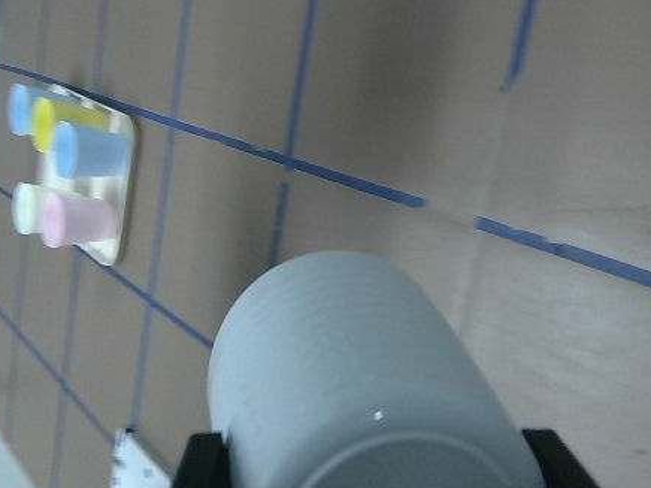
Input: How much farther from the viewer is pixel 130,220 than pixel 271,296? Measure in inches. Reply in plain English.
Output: 30.9 inches behind.
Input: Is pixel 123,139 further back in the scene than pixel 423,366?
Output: Yes.
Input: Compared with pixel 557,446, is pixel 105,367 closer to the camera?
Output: No.
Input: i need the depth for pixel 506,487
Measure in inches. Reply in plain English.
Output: 4.9 inches or so.
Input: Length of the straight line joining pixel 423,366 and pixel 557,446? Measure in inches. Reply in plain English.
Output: My estimate is 1.3 inches.
